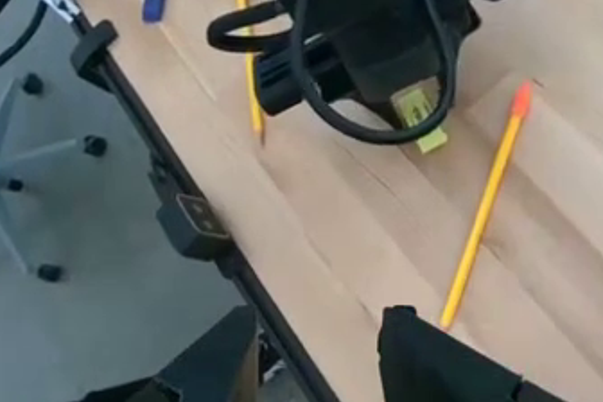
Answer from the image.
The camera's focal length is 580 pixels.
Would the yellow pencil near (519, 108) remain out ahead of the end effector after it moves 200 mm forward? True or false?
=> True
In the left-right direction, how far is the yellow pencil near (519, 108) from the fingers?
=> It comes to 157 mm to the right.
